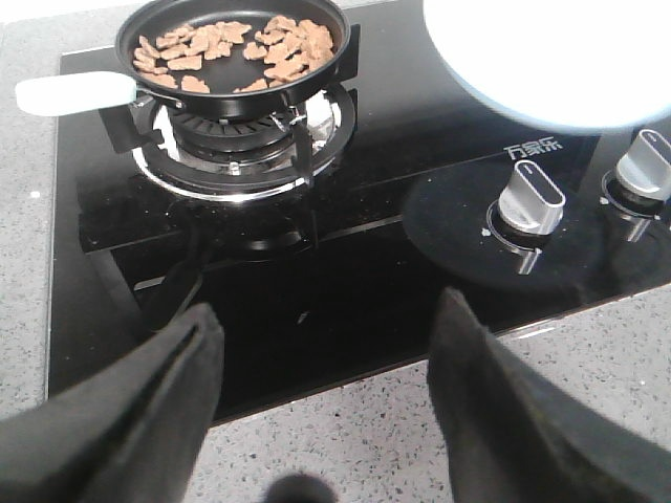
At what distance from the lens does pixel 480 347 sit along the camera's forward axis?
0.094 metres

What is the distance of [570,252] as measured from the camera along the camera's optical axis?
0.342m

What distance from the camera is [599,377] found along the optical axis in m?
0.287

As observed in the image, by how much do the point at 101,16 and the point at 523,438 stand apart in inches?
24.88

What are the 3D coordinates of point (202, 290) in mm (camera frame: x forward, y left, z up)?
(326, 84, -40)

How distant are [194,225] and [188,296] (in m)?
0.059

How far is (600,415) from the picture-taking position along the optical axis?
73 millimetres

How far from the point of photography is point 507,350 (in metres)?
0.090

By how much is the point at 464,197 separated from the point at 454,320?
281 mm

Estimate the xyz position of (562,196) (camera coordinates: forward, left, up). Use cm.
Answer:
(32.7, -14.3, 2.0)

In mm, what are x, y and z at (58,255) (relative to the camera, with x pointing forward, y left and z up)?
(348, 186, -18)

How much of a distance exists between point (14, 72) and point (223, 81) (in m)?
0.272

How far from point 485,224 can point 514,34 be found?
126 millimetres

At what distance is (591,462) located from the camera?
6.3 cm

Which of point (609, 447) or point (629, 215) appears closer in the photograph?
point (609, 447)

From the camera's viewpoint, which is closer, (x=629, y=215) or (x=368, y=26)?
(x=629, y=215)

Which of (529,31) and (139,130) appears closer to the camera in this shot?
(529,31)

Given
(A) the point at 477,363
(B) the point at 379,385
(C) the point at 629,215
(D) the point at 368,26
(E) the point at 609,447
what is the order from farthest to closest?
(D) the point at 368,26 → (C) the point at 629,215 → (B) the point at 379,385 → (A) the point at 477,363 → (E) the point at 609,447

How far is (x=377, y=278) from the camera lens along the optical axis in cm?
33.0

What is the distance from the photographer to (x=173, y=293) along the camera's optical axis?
324 millimetres

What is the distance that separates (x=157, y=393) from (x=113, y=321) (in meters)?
0.256

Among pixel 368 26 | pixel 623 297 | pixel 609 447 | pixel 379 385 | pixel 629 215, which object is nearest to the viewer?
pixel 609 447

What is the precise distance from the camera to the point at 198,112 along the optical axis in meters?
0.334
